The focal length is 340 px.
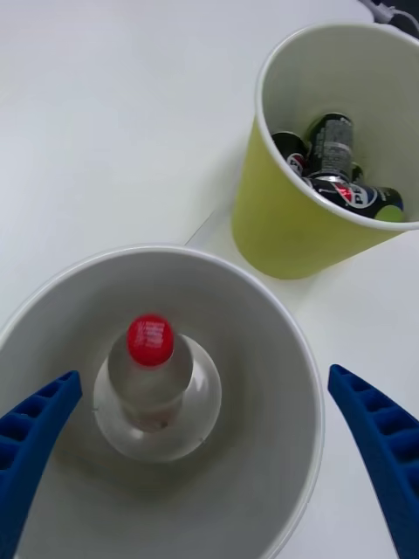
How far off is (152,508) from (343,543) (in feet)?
0.865

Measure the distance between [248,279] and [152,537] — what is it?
19.6 cm

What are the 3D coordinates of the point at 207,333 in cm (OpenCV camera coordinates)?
(-0.1, 5.7, 37.7)

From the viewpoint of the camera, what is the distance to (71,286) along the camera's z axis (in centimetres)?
23.7

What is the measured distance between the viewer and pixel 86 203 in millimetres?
474

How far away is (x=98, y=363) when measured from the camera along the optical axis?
381 millimetres

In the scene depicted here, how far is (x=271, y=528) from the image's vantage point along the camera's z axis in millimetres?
198

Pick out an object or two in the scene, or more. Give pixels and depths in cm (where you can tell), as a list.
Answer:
- gray bin [261, 437]: 28.1 cm
- plastic bottle [152, 376]
- green bin [279, 235]: 34.6 cm

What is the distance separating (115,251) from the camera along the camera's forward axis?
22.9cm

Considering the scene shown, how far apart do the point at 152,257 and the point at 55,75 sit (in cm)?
46.1

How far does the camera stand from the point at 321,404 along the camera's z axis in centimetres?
21.3

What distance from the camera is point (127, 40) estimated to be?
1.841 ft

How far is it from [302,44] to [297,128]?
0.106 m

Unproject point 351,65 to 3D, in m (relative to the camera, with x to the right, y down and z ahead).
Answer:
(0.145, -0.219, 0.345)

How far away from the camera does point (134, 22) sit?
0.574 metres

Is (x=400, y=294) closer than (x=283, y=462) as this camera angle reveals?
No

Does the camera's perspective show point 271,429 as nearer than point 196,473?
Yes

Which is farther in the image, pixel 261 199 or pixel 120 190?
pixel 120 190
